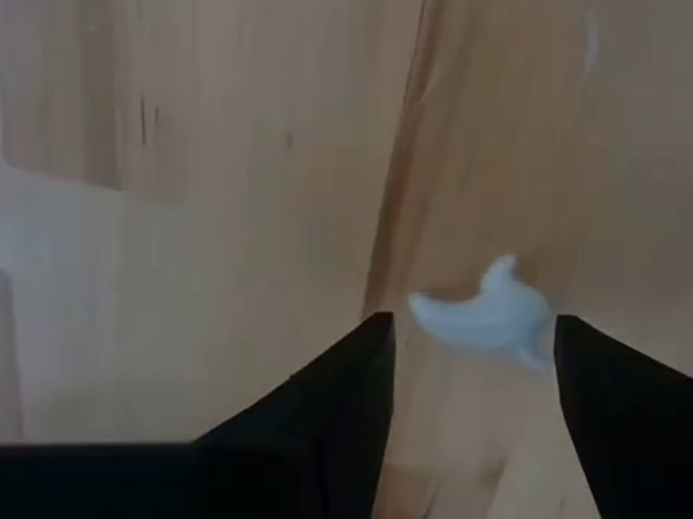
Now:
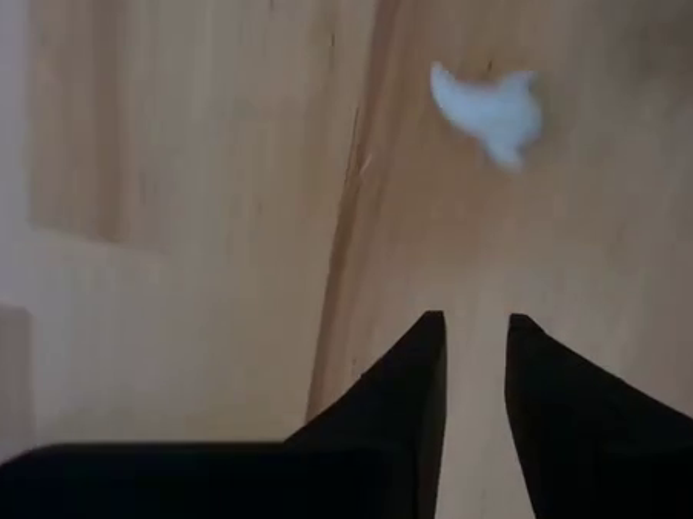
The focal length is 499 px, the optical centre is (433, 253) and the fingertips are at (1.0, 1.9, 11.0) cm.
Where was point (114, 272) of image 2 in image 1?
[113, 221]
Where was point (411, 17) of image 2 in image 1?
out of view
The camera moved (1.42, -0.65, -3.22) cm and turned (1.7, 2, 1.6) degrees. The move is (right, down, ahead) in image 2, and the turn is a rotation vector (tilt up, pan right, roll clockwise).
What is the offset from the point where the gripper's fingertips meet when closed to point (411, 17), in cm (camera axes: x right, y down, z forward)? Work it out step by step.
Same point in image 1: out of view, so can't triangulate
Depth ≈ 12.8 cm
Right of the camera = (x − centre x) × depth / focal length = (411 − 433) × 12.8 / 499 = -0.6 cm
Down from the camera = (y − centre y) × depth / focal length = (17 − 253) × 12.8 / 499 = -6.1 cm
From the fingertips = (right, down, depth) − fingertips = (-0.6, -6.1, 12.8) − (1.0, 1.9, 11.0) = (-1.6, -8.0, 1.8) cm
If I closed now, would that point be between the fingertips? no
